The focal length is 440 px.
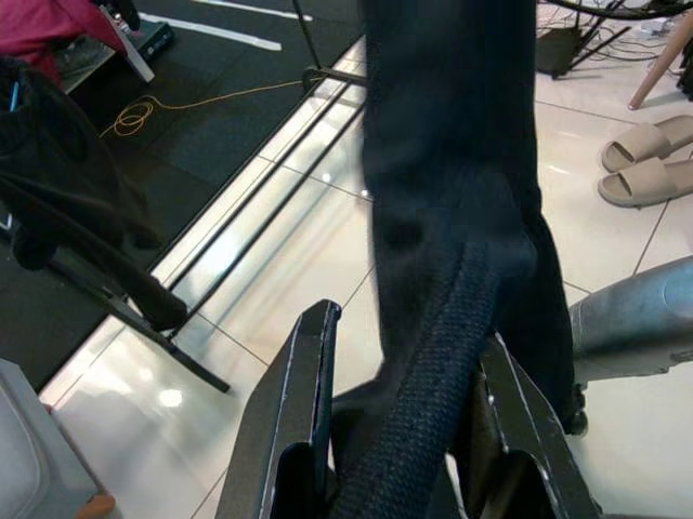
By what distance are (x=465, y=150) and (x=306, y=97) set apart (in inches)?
59.48

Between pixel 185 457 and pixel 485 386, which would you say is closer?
pixel 485 386

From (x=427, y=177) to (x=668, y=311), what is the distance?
0.345 meters

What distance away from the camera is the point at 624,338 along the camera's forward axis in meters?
0.397

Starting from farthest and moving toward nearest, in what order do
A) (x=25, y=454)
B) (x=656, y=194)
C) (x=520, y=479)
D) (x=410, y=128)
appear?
(x=656, y=194) > (x=25, y=454) > (x=410, y=128) > (x=520, y=479)

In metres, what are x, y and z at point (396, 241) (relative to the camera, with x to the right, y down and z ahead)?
(0.013, -0.003, 0.111)

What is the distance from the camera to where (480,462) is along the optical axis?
0.069 m

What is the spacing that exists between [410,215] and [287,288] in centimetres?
109.0

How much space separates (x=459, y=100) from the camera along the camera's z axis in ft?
0.409

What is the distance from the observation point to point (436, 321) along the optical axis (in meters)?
0.079

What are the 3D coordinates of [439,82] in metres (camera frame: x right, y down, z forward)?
(0.026, -0.049, 0.124)

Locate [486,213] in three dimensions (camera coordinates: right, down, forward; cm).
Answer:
(3.3, -1.0, 10.3)

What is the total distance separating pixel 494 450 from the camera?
0.216 feet

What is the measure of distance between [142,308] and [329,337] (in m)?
0.957

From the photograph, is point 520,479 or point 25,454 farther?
point 25,454

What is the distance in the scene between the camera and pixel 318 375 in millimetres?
75

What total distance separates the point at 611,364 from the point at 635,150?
0.977m

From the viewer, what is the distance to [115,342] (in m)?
1.212

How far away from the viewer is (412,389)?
0.239ft

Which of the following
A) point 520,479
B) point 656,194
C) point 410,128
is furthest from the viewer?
point 656,194

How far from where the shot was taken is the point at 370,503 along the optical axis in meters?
0.065

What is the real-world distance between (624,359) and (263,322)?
877mm

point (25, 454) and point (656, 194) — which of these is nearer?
point (25, 454)
